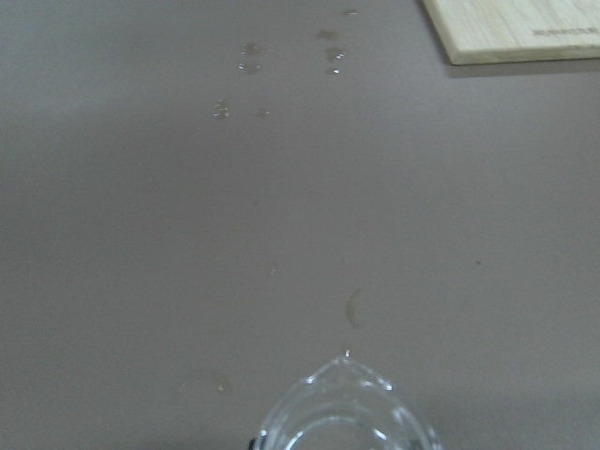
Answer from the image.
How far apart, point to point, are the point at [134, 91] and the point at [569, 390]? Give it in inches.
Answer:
16.4
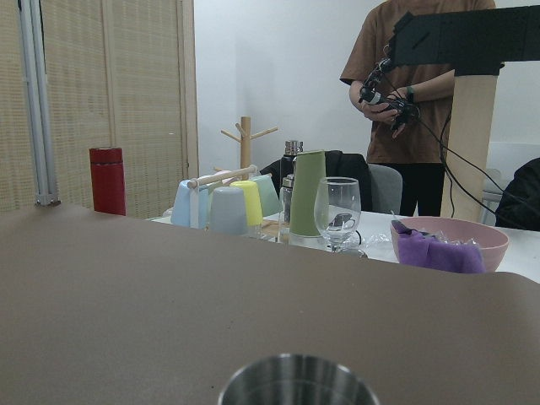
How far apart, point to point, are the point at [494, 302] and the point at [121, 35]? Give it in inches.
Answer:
65.1
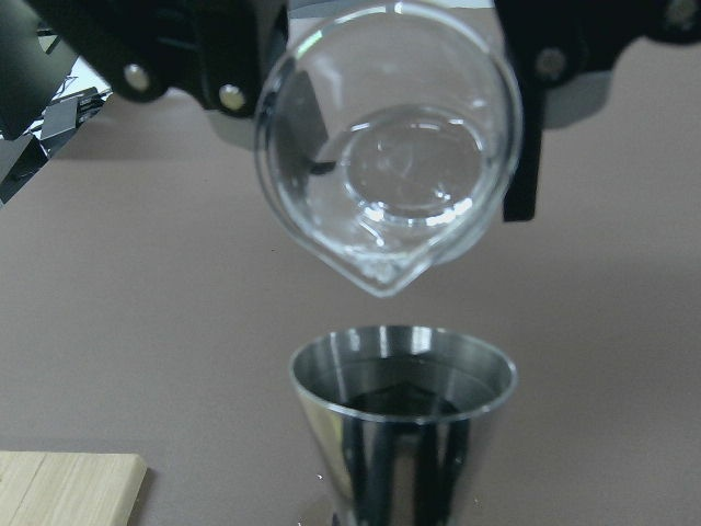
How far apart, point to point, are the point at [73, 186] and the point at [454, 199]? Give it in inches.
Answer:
24.4
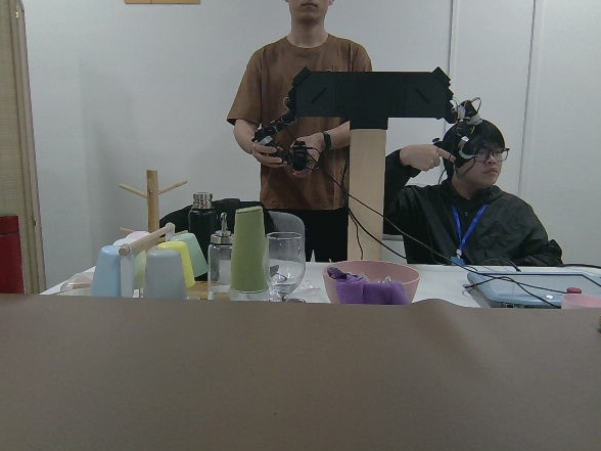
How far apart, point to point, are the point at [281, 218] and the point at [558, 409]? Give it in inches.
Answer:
46.8
